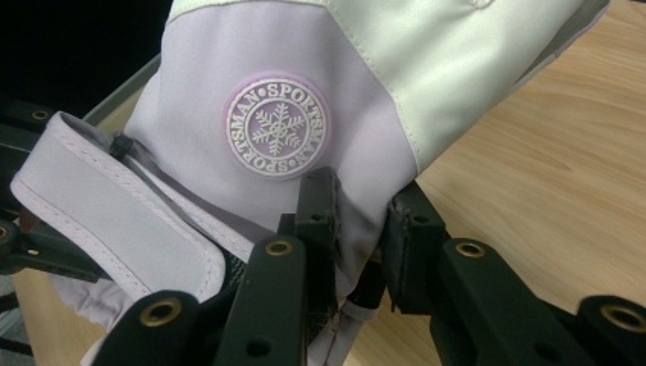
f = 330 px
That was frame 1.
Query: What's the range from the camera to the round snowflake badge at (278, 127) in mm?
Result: It's roughly 84 mm from the lens.
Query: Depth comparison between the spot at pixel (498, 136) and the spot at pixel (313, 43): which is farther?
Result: The spot at pixel (498, 136), it's more distant.
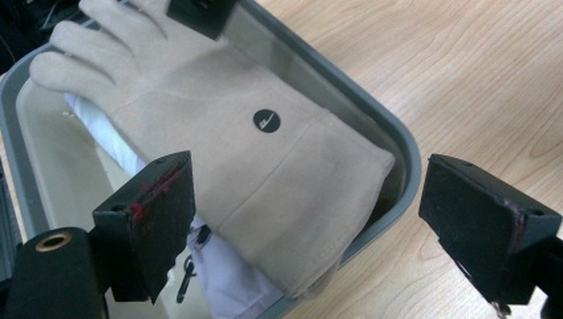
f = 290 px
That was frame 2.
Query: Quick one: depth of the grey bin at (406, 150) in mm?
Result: Estimated at 143 mm.
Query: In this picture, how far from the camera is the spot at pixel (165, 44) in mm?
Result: Its depth is about 170 mm.
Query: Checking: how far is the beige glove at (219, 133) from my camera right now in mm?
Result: It's roughly 153 mm from the lens.
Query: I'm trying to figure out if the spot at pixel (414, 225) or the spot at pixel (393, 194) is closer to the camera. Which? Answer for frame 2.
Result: It's the spot at pixel (393, 194).
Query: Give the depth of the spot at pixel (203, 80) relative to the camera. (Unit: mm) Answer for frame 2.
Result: The spot at pixel (203, 80) sits about 165 mm away.
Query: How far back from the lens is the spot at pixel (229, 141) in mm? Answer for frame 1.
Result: 85 mm, roughly.
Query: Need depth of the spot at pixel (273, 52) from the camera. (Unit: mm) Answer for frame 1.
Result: The spot at pixel (273, 52) sits about 78 mm away.
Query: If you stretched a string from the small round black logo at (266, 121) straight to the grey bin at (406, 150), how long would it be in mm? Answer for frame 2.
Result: I'd say 74 mm.
